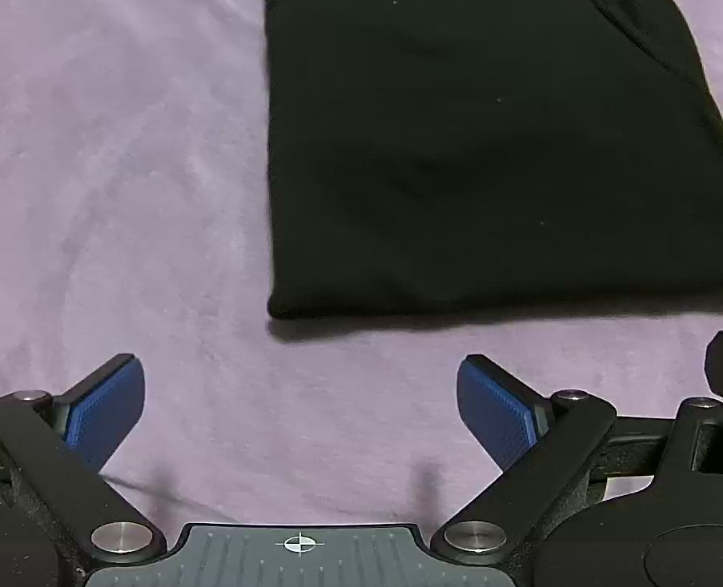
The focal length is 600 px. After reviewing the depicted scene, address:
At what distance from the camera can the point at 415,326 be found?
223 millimetres

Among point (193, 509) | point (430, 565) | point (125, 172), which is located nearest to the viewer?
point (430, 565)

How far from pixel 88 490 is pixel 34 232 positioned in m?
0.209

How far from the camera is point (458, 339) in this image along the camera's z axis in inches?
8.72

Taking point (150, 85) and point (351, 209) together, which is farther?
point (150, 85)

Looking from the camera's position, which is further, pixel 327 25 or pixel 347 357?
pixel 327 25

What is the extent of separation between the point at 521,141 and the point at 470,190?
0.109ft

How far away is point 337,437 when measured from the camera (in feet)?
0.676

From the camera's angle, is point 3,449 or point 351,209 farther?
point 351,209

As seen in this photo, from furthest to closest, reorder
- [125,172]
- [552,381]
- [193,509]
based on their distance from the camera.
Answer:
1. [125,172]
2. [552,381]
3. [193,509]

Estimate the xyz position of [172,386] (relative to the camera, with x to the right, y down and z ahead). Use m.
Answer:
(-0.068, 0.035, 0.211)

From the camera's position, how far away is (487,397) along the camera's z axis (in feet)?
0.416

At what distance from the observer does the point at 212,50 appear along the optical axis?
11.21 inches

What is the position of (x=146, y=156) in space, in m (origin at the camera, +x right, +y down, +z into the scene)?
(-0.097, -0.061, 0.254)

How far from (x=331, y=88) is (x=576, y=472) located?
19.5cm

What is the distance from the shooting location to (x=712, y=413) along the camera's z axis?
3.54 inches

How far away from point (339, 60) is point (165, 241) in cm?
10.7

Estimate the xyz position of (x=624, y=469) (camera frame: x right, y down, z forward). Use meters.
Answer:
(0.046, 0.032, 0.095)

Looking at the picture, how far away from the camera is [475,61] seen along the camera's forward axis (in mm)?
251

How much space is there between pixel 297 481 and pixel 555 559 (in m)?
0.149

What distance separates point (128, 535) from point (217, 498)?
0.463 feet

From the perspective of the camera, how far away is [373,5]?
0.262m

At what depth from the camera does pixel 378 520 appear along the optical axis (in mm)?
196
